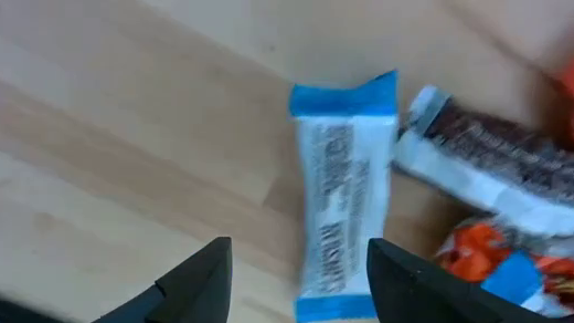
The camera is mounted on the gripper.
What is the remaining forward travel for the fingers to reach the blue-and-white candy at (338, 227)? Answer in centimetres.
Ignoring sideways offset, the blue-and-white candy at (338, 227) is ahead of the fingertips along the gripper's pointing direction by 1.7 cm.
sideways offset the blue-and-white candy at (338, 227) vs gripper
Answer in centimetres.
The left/right displacement of the blue-and-white candy at (338, 227) relative to the tool tip is 1.1 cm to the right.
